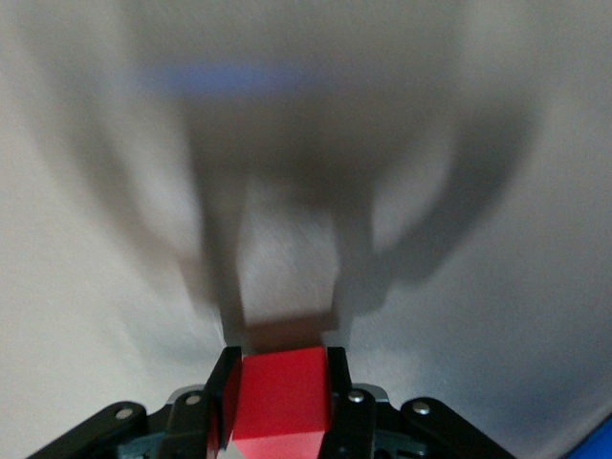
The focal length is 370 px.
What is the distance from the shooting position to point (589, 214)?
0.127 m

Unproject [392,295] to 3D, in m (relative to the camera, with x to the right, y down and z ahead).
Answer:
(0.034, 0.026, 0.149)

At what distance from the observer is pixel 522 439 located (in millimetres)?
233

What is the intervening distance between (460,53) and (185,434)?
120mm

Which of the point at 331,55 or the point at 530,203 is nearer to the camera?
the point at 331,55

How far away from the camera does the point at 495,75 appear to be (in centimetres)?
9.8

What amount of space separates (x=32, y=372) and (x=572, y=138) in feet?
0.784

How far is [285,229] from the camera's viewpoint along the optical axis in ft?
0.417

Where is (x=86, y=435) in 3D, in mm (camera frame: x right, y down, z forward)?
(-59, 55, 98)

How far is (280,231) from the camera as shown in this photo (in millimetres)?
128

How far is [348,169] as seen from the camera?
0.114 m

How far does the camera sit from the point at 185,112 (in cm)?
10.2

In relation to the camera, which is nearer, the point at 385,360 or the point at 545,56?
the point at 545,56

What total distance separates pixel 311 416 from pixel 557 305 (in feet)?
0.375

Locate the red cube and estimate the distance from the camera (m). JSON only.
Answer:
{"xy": [282, 392], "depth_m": 0.128}

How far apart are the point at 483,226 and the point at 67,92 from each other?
0.439 feet

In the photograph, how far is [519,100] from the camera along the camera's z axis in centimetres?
10.2

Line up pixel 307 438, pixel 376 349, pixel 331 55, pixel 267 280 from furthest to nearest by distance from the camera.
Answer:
pixel 376 349 > pixel 267 280 > pixel 307 438 > pixel 331 55
